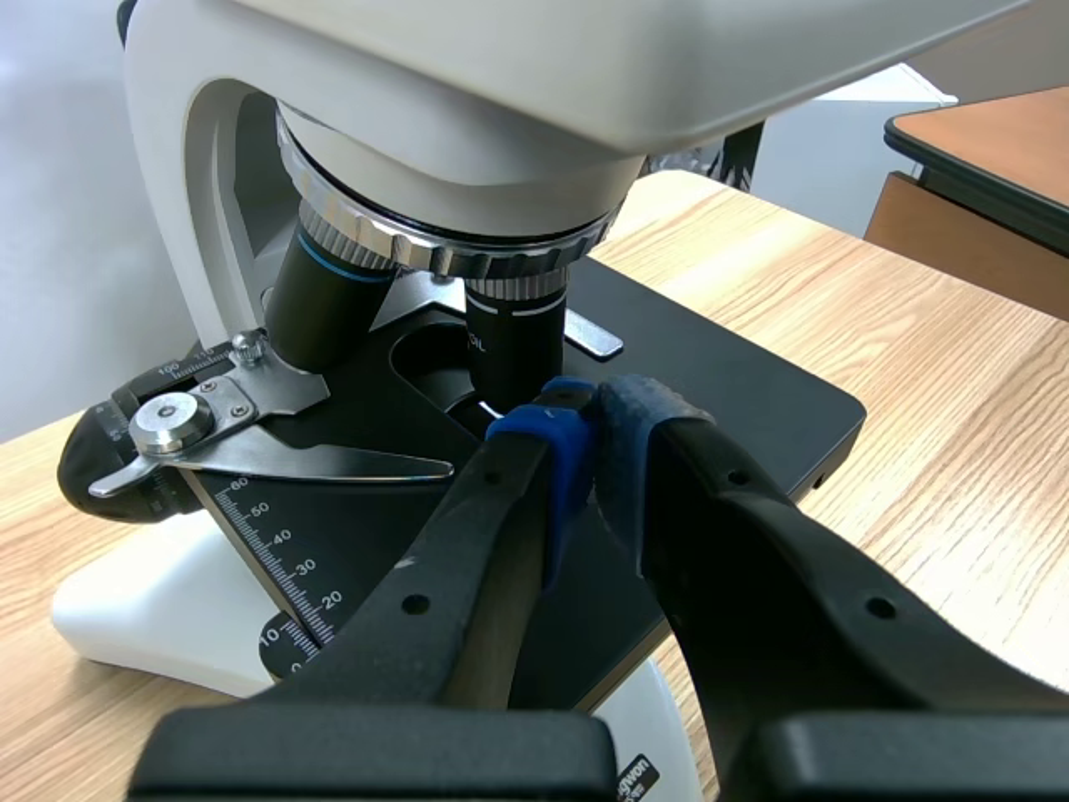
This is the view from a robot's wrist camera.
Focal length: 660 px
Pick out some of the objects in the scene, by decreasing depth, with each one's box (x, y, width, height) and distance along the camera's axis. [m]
brown desk: [865, 87, 204, 232]; 0.759 m
brown desk: [0, 174, 1069, 628]; 0.396 m
white microscope: [53, 0, 968, 800]; 0.110 m

